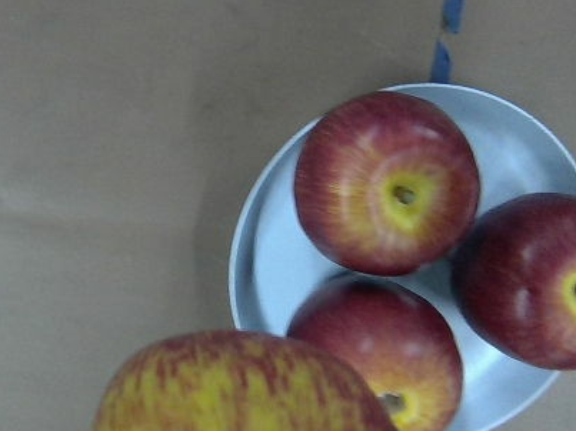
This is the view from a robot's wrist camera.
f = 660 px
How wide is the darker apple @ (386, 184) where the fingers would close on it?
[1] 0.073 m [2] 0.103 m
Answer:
1
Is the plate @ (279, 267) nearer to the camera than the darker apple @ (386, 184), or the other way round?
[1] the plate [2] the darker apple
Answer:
2
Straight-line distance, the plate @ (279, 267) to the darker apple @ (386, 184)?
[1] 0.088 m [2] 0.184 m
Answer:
1
